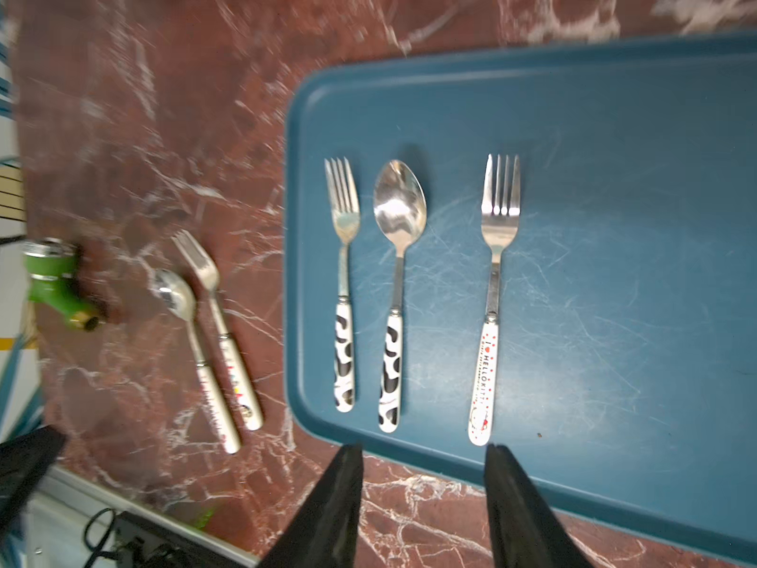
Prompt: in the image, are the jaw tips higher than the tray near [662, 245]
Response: No.

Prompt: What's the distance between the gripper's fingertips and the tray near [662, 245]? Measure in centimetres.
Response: The gap is 18.0 centimetres.

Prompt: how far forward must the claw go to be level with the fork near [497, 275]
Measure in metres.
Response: The fork near [497, 275] is 0.130 metres ahead.

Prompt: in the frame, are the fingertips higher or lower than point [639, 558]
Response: The fingertips are higher in the frame.

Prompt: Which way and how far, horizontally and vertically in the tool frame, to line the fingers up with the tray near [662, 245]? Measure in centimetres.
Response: Move the gripper 13.8 centimetres to the right and 2.2 centimetres up.

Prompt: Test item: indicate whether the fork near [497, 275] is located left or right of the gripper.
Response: Should be right.

